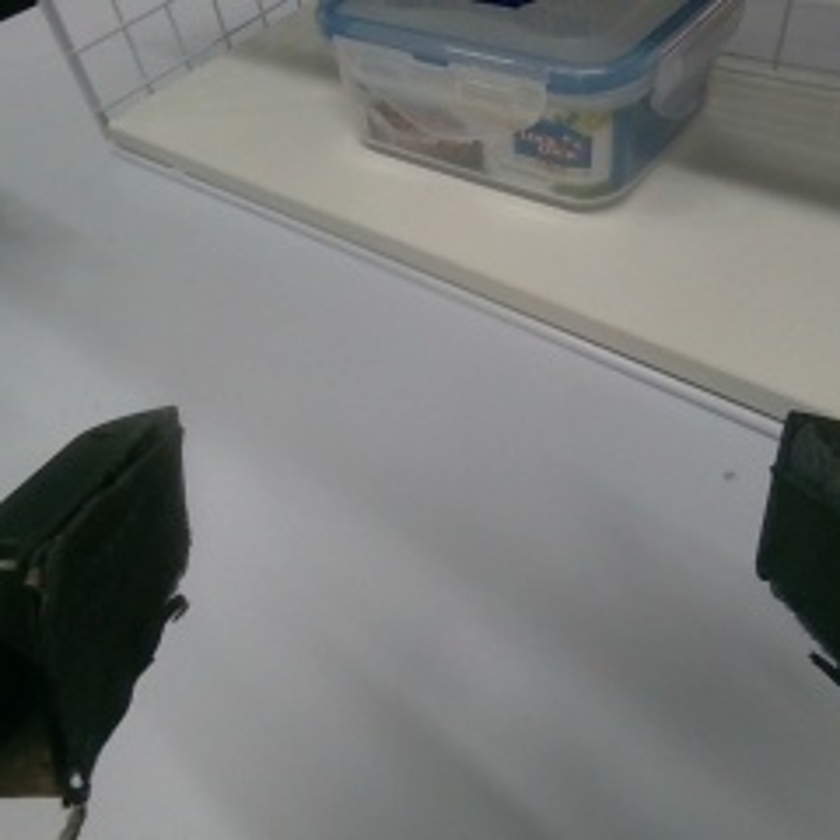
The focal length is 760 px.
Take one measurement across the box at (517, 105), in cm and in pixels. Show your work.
Physical size ≈ 11.6 cm
Edges: (355, 105), (698, 105)
Size in pixels = 698 - 355 = 343 px
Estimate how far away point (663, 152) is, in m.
0.257
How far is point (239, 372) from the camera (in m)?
0.243
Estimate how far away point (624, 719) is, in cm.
15.6
